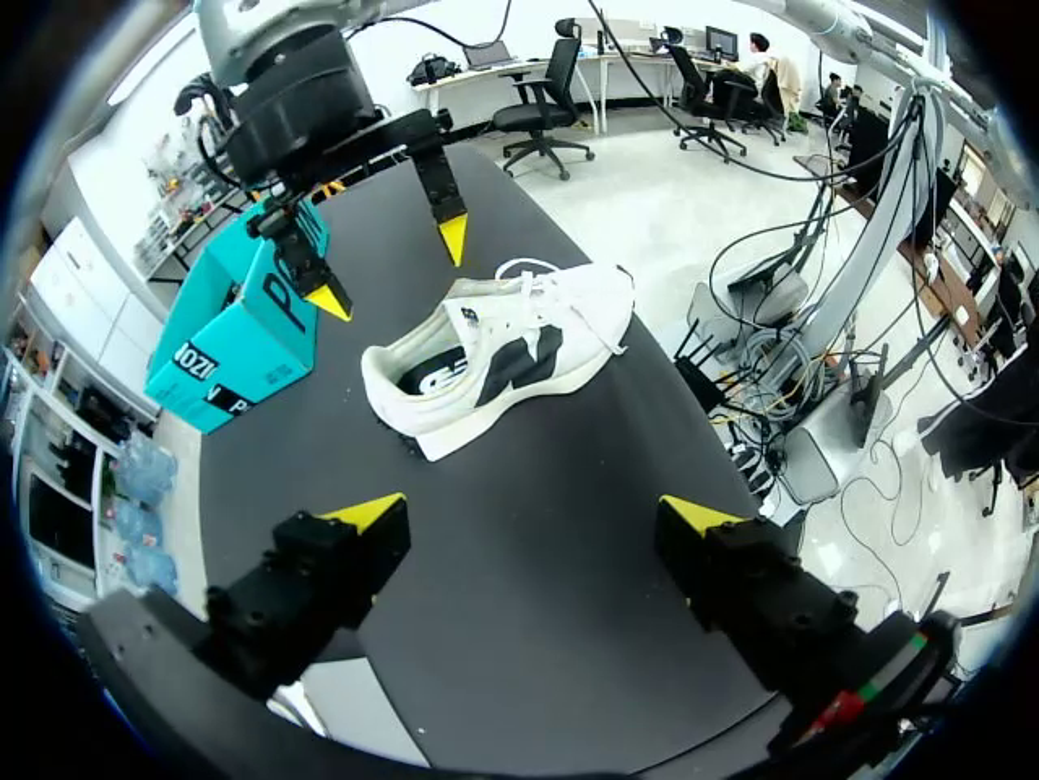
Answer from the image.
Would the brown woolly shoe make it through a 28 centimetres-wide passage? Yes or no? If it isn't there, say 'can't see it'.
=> can't see it
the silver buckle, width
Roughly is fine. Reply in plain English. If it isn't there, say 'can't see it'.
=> can't see it
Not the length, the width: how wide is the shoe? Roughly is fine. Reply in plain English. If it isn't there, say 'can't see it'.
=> It measures about 13 centimetres.
